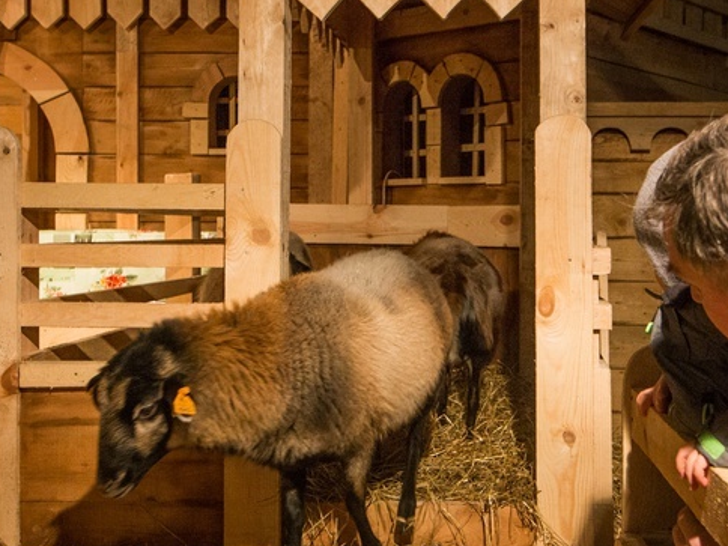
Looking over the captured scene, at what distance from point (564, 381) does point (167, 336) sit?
1710 mm

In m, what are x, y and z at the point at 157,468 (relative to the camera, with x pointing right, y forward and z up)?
(-0.94, 3.82, -0.89)

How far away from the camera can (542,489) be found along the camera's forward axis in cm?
369

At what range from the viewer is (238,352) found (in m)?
3.26

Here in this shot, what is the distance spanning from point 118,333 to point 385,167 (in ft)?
9.45

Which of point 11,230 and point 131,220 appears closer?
point 11,230

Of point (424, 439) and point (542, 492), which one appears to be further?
point (424, 439)

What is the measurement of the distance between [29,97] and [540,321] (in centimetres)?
773

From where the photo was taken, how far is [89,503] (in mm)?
3812

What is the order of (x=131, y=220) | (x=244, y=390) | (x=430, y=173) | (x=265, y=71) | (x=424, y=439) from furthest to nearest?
1. (x=131, y=220)
2. (x=430, y=173)
3. (x=424, y=439)
4. (x=265, y=71)
5. (x=244, y=390)

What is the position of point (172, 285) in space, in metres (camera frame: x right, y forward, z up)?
(-1.50, 6.66, -0.10)

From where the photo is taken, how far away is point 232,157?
370 cm

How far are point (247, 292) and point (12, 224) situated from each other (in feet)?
3.51

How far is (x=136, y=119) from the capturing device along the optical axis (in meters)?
8.24

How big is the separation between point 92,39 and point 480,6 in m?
4.03

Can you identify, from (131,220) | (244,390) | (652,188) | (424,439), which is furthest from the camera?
(131,220)

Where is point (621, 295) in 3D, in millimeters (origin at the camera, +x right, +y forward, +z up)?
(1799, 5858, -158)

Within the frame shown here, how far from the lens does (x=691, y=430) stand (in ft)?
6.08

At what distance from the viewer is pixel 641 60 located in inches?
276

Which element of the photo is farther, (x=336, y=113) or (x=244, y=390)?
(x=336, y=113)

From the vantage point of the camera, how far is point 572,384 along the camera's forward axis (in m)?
3.68

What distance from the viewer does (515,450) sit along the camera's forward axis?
469 centimetres

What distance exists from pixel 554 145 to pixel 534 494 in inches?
62.0
